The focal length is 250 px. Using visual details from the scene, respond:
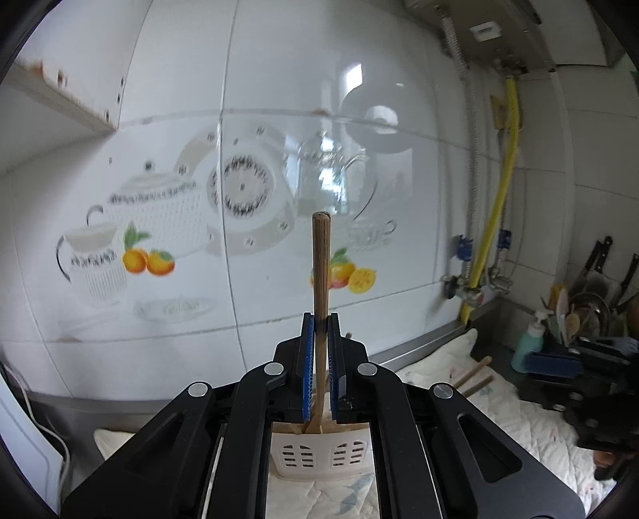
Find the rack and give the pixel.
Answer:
(591, 315)

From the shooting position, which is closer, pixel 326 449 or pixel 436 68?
pixel 326 449

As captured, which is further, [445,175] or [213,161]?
[445,175]

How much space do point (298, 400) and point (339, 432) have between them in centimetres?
20.3

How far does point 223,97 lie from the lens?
21.1cm

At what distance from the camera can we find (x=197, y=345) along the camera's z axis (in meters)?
0.267

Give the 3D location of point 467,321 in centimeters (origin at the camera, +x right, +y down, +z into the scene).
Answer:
(32.3, 14.0, 47.0)

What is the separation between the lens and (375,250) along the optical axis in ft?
1.112

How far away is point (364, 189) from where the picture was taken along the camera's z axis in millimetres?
309

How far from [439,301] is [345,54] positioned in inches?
17.65

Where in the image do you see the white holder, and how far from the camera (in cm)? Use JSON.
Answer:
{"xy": [319, 452], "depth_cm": 22.3}

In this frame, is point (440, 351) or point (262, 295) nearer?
point (262, 295)

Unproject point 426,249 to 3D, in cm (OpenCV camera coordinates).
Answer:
(17.2, -1.4, 38.2)

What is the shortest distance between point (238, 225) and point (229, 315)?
0.356 ft

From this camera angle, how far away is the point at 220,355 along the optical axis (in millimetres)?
282

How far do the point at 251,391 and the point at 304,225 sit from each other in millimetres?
235

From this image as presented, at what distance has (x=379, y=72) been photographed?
27.4 cm

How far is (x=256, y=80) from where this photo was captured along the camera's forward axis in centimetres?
21.9

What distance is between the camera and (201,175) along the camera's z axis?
22.6 cm
